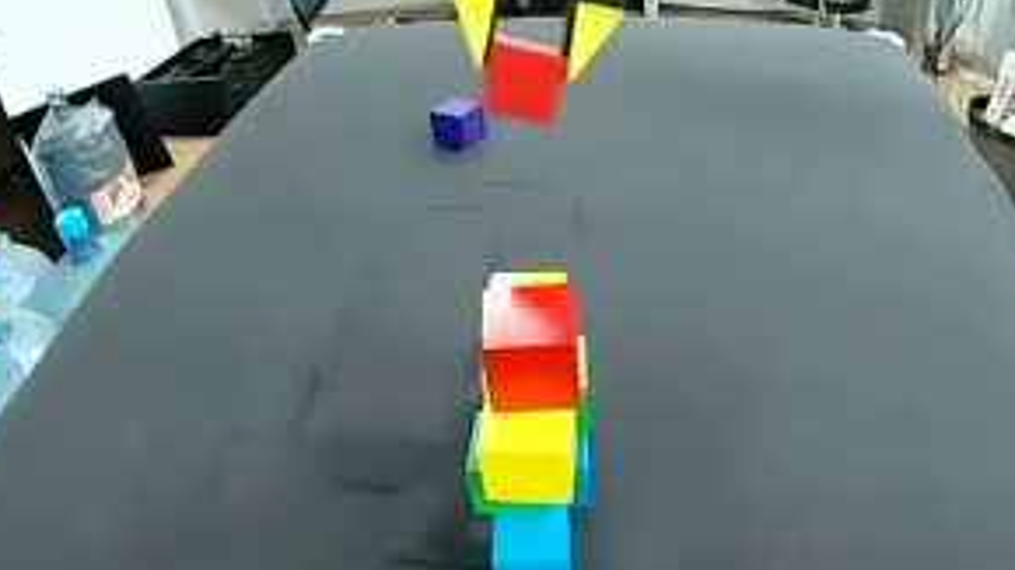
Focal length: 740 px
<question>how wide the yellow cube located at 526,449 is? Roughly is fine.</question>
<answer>Approximately 3cm.</answer>
